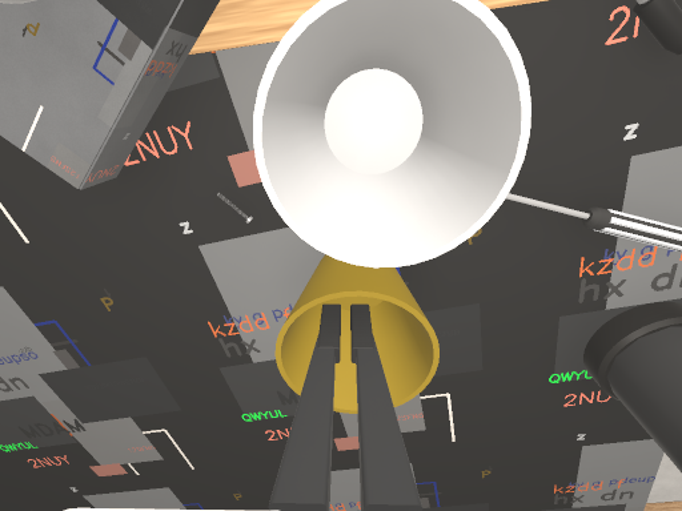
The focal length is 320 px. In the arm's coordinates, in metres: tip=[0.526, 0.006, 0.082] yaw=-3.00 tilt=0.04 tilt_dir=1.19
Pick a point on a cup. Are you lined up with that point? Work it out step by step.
Cup: pixel (389, 328)
Where the gripper would land: (347, 262)
Offset right in the image ≈ 0.030 m
Offset up in the image ≈ -0.037 m
Image right, in the arm's axes = (cos(yaw), sin(yaw)) = (cos(-3.00), sin(-3.00)) = (-0.990, -0.141)
Image up, in the arm's axes = (-sin(yaw), cos(yaw)) = (0.141, -0.990)
Move = offset right × image right + offset up × image up = 0.030 × (-0.990, -0.141) + (-0.037) × (0.141, -0.990) = (-0.035, 0.032) m
Target = tip + move = (0.526, 0.006) + (-0.035, 0.032) = (0.491, 0.038) m
Distance to move = √((-0.035)² + 0.032²) = 0.047 m
Lined up (within 0.02 m)? 0.047 ≥ 0.02, so no
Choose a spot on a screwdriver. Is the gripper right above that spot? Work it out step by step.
Screwdriver: pixel (618, 224)
Where the gripper would land: (347, 262)
Offset right in the image ≈ 0.170 m
Offset up in the image ≈ 0.035 m
Image right, in the arm's axes = (cos(yaw), sin(yaw)) = (cos(-3.00), sin(-3.00)) = (-0.990, -0.141)
Image up, in the arm's axes = (-sin(yaw), cos(yaw)) = (0.141, -0.990)
Move = offset right × image right + offset up × image up = 0.170 × (-0.990, -0.141) + 0.035 × (0.141, -0.990) = (-0.163, -0.059) m
Target = tip + move = (0.526, 0.006) + (-0.163, -0.059) = (0.363, -0.053) m
Distance to move = √((-0.163)² + (-0.059)²) = 0.173 m
Lined up (within 0.02 m)? 0.173 ≥ 0.02, so no
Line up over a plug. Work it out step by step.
Plug: pixel (662, 21)
Where the gripper would land: (347, 262)
Offset right in the image ≈ 0.153 m
Offset up in the image ≈ 0.140 m
Image right, in the arm's axes = (cos(yaw), sin(yaw)) = (cos(-3.00), sin(-3.00)) = (-0.990, -0.141)
Image up, in the arm's axes = (-sin(yaw), cos(yaw)) = (0.141, -0.990)
Move = offset right × image right + offset up × image up = 0.153 × (-0.990, -0.141) + 0.140 × (0.141, -0.990) = (-0.132, -0.160) m
Target = tip + move = (0.526, 0.006) + (-0.132, -0.160) = (0.394, -0.154) m
Distance to move = √((-0.132)² + (-0.160)²) = 0.207 m
Lined up before the move (within 0.02 m)? 0.207 ≥ 0.02, so no
